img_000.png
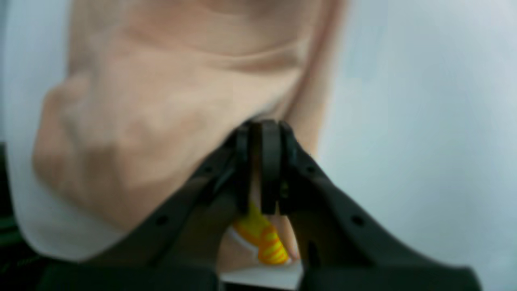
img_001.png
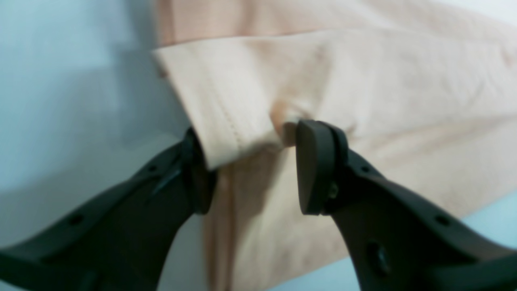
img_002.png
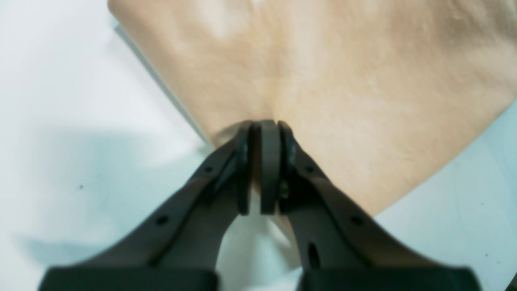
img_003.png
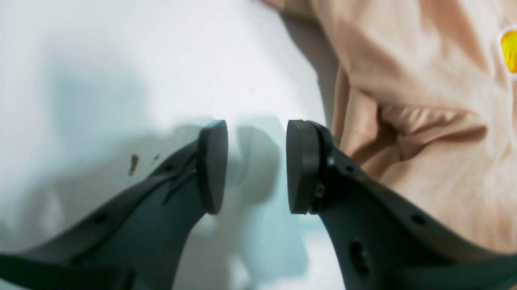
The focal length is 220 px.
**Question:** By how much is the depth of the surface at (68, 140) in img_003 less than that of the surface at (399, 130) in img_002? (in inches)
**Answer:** 1.0

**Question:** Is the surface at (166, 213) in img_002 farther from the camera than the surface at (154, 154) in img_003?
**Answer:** no

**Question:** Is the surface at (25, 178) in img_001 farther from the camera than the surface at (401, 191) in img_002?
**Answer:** no

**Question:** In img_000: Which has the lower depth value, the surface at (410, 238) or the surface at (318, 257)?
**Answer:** surface at (318, 257)

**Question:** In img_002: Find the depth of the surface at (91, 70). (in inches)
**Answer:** 4.7

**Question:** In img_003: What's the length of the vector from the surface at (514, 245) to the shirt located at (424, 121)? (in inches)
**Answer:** 3.7

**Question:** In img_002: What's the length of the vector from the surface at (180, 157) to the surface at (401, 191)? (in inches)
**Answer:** 5.3

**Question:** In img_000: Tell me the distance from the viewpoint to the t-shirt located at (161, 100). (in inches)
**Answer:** 5.4

